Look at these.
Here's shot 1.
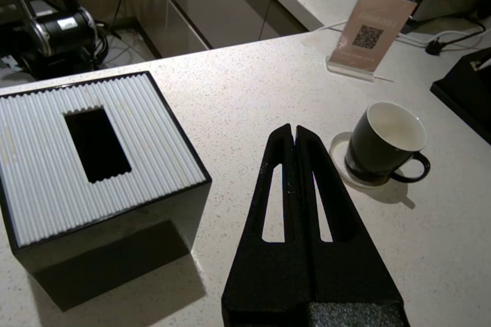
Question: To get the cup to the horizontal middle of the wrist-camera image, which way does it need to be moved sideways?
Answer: left

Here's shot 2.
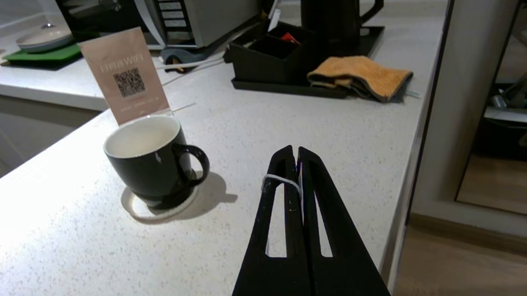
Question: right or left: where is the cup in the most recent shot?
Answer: left

